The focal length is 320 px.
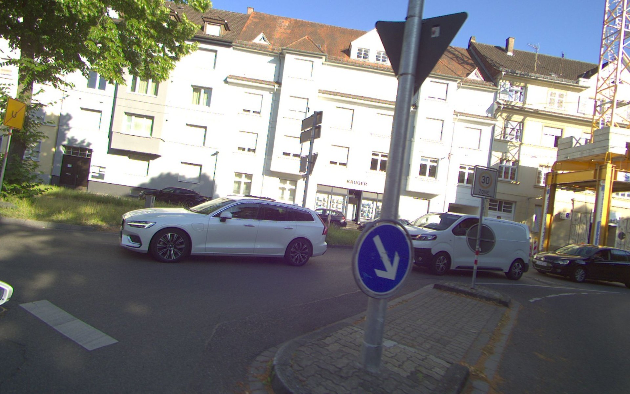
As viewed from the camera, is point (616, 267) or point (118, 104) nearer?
point (616, 267)

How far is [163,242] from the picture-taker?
20.4ft

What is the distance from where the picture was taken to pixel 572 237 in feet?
94.6

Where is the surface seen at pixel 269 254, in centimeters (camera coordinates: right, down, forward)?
(-106, 106, 733)

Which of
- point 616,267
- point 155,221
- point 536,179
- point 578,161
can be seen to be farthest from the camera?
point 536,179

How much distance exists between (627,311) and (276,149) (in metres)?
22.6

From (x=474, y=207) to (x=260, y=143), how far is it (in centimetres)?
1962

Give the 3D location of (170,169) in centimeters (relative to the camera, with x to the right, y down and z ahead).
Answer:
(-1206, -287, 2673)

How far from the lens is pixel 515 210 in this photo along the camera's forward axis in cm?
2871

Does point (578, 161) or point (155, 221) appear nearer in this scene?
point (155, 221)

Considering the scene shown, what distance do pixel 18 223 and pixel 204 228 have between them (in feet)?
16.3

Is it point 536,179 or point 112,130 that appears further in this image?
point 536,179

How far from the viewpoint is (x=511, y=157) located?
93.5 ft

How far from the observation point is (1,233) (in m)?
6.64

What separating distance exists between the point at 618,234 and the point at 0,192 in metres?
41.4

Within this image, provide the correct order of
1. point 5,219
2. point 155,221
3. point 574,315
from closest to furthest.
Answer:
point 155,221 < point 574,315 < point 5,219

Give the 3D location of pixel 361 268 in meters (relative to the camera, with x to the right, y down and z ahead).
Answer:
(1.19, 1.59, 8.61)

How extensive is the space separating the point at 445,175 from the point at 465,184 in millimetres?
2627

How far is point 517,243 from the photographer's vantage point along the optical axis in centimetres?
1046

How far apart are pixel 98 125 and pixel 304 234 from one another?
87.7 ft

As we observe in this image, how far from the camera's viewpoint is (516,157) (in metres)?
28.6

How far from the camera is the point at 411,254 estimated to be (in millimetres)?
2864

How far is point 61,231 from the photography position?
7.78 meters
